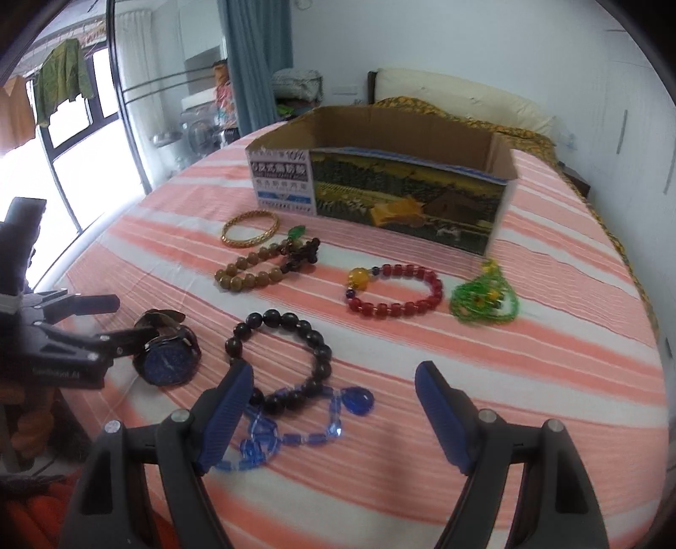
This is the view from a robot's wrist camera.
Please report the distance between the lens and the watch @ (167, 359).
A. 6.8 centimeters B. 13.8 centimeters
B
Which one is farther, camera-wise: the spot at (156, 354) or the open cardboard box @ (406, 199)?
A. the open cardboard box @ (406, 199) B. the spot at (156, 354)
A
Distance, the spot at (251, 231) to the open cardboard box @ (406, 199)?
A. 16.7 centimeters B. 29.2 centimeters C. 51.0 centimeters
A
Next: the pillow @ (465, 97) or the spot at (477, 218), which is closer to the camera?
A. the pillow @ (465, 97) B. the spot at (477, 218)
B
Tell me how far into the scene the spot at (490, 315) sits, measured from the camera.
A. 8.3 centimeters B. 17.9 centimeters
B
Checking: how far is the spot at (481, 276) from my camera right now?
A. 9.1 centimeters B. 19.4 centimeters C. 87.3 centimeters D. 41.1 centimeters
B
